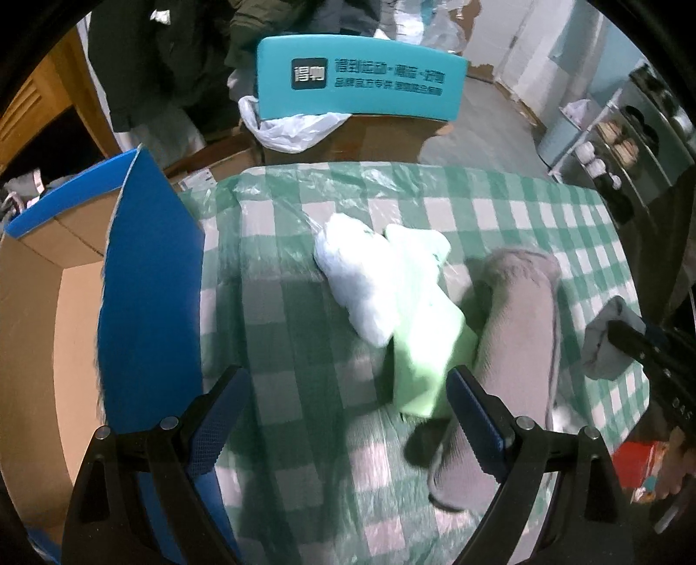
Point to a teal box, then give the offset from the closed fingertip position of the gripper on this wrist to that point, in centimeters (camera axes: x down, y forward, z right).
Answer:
[360,78], offset (-35.4, 17.2, 2.1)

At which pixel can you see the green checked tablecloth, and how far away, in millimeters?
(296,347), 183 millimeters

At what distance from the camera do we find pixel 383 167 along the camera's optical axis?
0.766ft

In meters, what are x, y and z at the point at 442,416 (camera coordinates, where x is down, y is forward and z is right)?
(0.095, 0.181, 0.074)

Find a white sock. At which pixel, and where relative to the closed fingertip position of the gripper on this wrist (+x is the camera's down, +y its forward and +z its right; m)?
[355, 283], offset (-0.041, 0.047, 0.006)

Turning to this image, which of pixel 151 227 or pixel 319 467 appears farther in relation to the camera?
pixel 319 467

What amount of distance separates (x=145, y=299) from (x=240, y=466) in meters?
0.129

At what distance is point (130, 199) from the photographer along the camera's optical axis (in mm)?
92

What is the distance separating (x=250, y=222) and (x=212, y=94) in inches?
14.28

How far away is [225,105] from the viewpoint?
0.538 metres

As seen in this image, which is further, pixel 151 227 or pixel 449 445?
pixel 449 445

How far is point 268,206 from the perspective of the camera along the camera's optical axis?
207mm

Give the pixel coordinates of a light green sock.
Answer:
(429, 321)

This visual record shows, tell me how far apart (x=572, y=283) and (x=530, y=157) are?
3.461 ft

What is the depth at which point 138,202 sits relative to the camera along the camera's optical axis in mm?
101

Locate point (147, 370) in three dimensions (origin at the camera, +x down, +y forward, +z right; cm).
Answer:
(3.8, 10.0, -9.8)

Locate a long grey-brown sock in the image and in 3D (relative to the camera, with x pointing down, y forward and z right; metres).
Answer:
(513, 347), at (0.036, 0.147, 0.109)

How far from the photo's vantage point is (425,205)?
0.240 meters

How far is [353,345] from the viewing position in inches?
7.70

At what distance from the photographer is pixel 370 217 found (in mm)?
229

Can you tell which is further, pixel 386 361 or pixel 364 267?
pixel 386 361

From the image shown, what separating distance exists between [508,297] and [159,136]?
0.726 m
